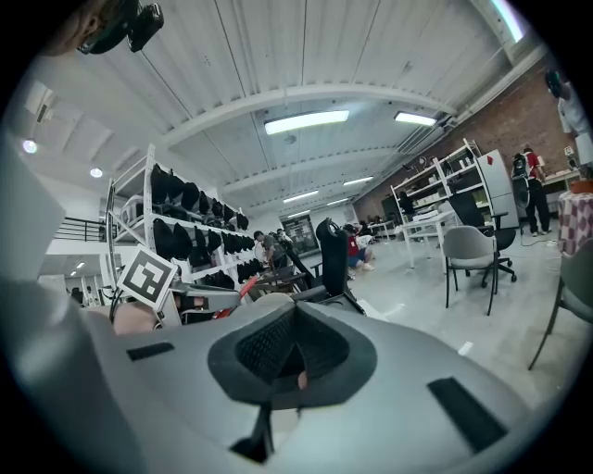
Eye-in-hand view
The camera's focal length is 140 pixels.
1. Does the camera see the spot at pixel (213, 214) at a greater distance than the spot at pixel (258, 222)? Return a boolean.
false
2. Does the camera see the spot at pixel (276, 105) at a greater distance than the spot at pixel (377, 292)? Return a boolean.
false
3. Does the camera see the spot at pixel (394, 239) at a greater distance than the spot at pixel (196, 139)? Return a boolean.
true
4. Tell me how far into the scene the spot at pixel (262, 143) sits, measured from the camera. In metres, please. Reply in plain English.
Its depth is about 2.14 meters.
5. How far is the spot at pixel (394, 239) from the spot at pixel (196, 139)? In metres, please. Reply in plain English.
It's about 6.15 meters.
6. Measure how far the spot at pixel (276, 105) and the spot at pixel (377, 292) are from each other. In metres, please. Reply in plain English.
I get 2.84 meters.
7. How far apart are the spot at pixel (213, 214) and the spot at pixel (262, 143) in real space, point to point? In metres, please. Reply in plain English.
approx 1.57 meters
